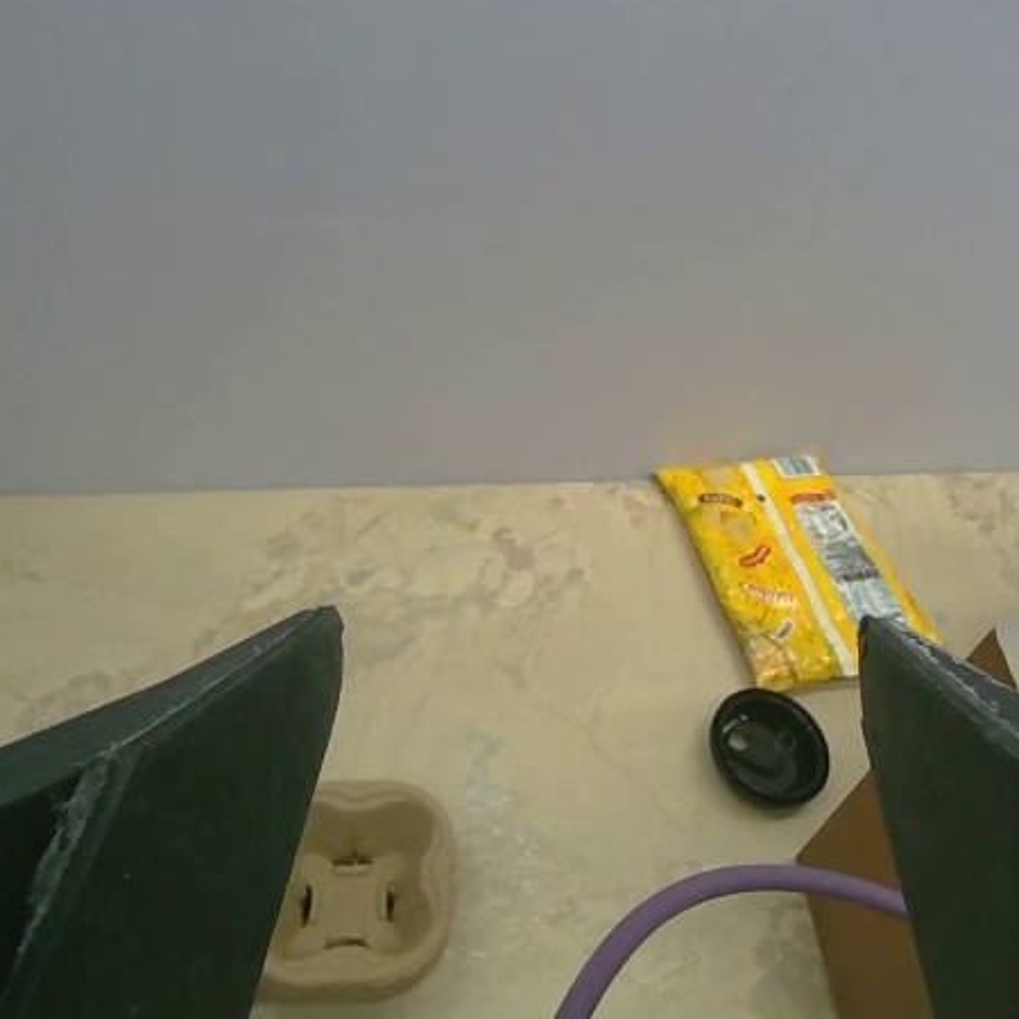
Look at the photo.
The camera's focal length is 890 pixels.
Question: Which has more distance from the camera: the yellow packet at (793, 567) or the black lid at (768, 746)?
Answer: The farther one is the yellow packet.

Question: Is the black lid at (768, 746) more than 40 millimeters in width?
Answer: yep

